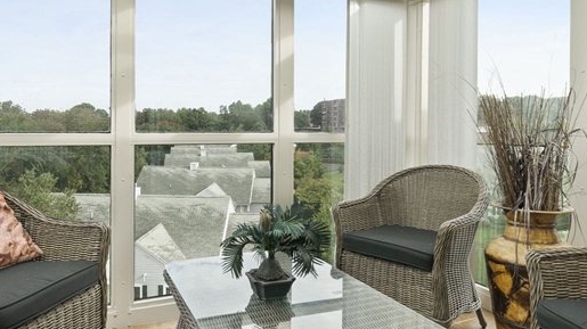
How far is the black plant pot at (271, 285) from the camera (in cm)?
178.8
